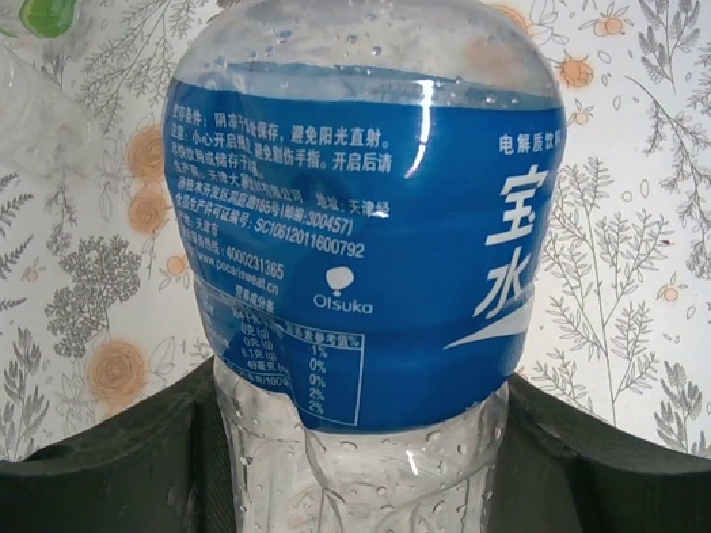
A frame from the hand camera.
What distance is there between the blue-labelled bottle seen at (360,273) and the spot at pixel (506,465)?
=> Estimated: 5.8 centimetres.
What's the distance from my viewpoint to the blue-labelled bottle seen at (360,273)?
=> About 6.4 centimetres from the camera.
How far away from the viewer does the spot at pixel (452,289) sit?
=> It's about 6.7 centimetres away.
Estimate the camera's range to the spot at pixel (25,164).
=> Somewhere near 33.9 centimetres.
